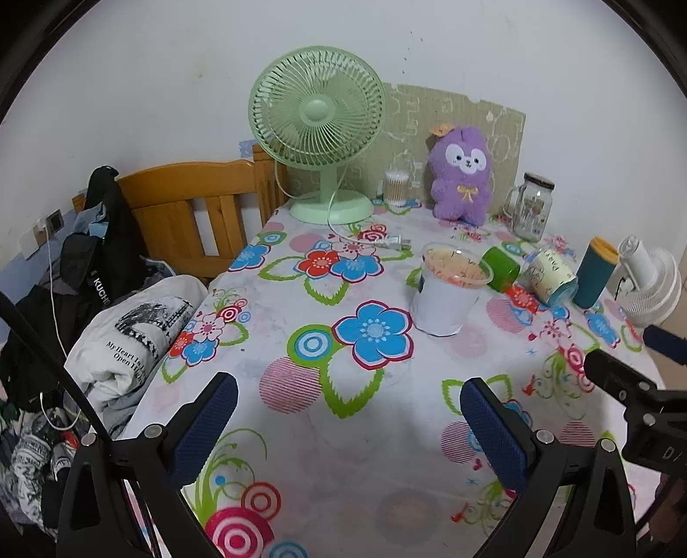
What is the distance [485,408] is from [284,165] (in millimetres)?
622

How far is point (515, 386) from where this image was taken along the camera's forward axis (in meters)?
0.206

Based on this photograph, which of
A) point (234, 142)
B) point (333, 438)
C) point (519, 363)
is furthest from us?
point (234, 142)

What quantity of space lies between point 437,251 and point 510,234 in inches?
13.59

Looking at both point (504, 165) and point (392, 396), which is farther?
point (504, 165)

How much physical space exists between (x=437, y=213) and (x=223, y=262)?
0.594 meters

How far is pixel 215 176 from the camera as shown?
1.922ft

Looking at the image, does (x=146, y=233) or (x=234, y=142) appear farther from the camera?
(x=146, y=233)

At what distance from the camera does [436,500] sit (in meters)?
0.132

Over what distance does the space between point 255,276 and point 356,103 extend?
29.7 centimetres

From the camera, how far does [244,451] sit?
165mm

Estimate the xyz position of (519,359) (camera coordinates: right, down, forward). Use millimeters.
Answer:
(189, 83, 232)

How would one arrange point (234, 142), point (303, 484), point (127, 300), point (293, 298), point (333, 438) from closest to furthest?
point (303, 484) < point (333, 438) < point (293, 298) < point (127, 300) < point (234, 142)

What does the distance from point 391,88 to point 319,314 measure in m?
0.505

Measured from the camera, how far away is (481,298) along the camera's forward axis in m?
0.316

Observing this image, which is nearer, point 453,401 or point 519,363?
point 453,401

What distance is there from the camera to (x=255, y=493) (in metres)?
0.137

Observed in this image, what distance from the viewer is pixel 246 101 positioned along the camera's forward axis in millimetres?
503

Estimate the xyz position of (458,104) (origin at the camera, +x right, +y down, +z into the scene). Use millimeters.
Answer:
(250, -394, 461)

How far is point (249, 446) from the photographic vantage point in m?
0.169

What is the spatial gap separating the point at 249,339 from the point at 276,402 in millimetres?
82

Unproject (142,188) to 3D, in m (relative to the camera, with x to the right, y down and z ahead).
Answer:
(-0.609, -0.287, 0.609)

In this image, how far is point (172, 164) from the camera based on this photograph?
0.578 metres
